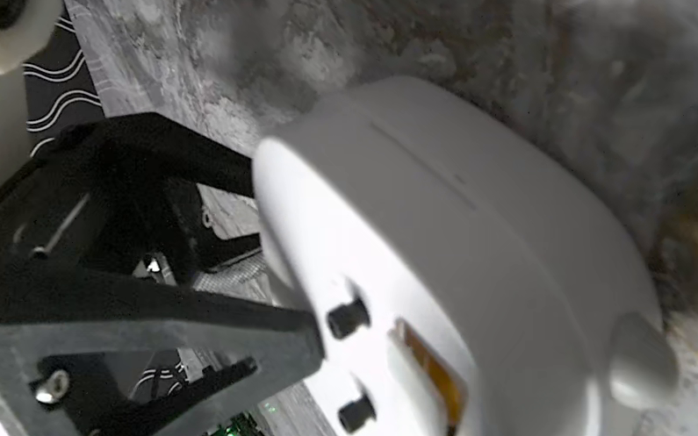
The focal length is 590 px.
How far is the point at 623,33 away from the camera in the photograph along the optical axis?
0.090 metres

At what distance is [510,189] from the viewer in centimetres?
10.3

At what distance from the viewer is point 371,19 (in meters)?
0.146

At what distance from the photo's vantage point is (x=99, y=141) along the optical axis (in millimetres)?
189

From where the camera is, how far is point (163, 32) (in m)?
0.312

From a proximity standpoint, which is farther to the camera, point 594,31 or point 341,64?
point 341,64

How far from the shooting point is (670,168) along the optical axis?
9.2cm

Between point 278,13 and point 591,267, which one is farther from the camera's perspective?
point 278,13

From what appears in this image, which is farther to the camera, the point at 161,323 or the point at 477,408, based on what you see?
the point at 161,323

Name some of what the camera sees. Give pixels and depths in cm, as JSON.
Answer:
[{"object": "battery", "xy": [433, 378], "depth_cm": 10.1}]

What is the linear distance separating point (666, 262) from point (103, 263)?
0.164m

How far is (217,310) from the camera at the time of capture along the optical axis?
5.58 inches

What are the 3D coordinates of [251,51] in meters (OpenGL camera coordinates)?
(-0.037, 0.059, -0.219)

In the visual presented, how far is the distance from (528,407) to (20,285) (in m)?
0.115

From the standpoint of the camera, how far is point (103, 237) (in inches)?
7.55

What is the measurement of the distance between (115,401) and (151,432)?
0.014 meters

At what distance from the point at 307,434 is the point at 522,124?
12.06 inches

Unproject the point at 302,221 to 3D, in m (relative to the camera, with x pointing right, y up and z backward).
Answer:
(-0.010, 0.000, -0.129)
